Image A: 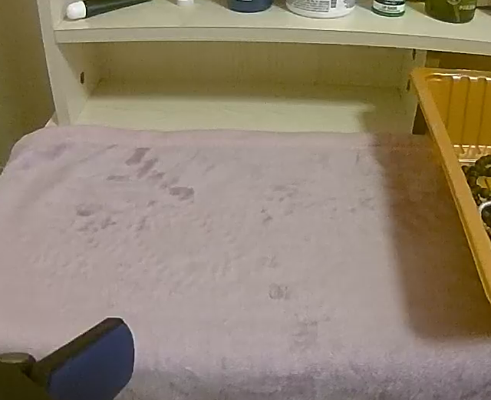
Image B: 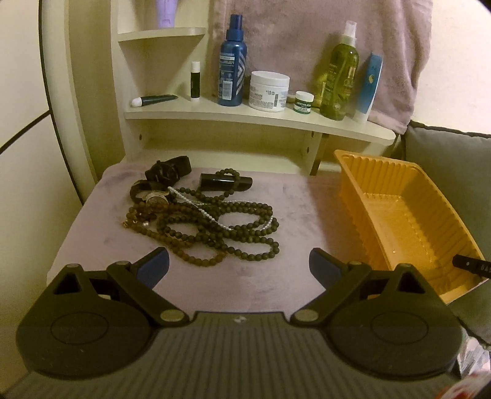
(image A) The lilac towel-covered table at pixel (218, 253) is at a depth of 39.5 centimeters.
